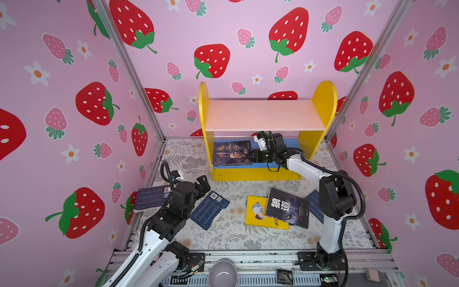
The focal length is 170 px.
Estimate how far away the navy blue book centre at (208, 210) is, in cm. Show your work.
True size: about 17.6 cm
Edge pixels: (197, 223), (220, 196)
Size in the image = sqrt((220 - 197)^2 + (223 - 196)^2) = 35 px
Depth = focal length * true size / size in the image = 170 * 17.6 / 35 = 85.5 cm
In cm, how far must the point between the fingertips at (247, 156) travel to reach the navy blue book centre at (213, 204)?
30.8
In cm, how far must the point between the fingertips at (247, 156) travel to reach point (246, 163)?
4.3
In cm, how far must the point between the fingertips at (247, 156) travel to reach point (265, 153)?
13.4
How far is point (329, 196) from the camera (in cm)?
51.5
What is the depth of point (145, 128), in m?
1.06
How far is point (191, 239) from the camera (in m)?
0.82
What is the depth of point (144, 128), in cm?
105.7
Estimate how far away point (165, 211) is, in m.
0.54
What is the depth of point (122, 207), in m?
0.84
